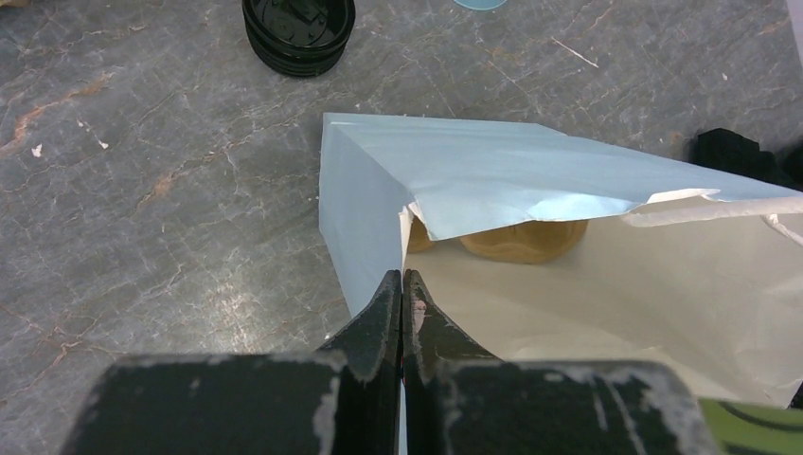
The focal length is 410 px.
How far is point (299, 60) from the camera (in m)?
0.342
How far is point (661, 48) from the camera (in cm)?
51.4
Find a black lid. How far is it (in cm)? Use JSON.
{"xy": [296, 28], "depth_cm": 34.4}
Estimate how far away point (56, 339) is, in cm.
33.2
